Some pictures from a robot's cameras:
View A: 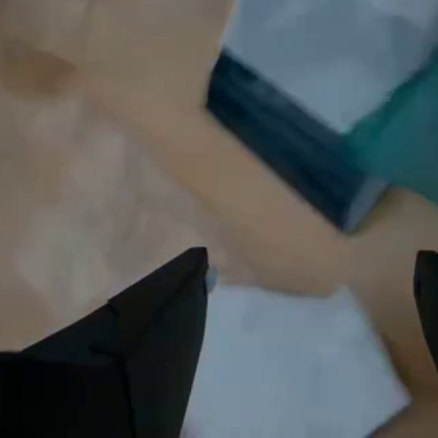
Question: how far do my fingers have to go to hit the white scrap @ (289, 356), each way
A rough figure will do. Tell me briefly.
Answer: Shift 4 millimetres to the left, 50 millimetres down and 28 millimetres forward.

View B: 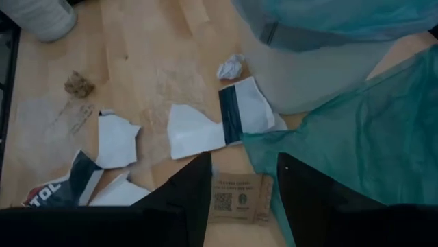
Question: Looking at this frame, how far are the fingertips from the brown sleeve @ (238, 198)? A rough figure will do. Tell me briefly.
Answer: Something like 185 millimetres.

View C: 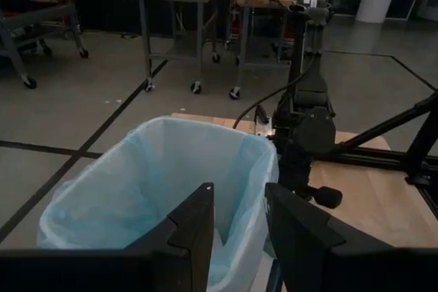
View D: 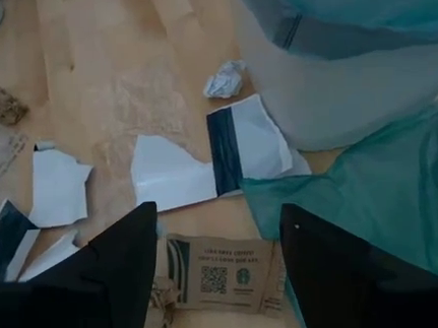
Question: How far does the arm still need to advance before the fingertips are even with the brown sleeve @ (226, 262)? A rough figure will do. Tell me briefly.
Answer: 141 millimetres.

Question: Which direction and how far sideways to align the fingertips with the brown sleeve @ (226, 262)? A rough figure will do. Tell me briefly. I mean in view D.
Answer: Just about 23 millimetres to the right.

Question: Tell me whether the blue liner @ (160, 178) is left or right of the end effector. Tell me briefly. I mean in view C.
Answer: left

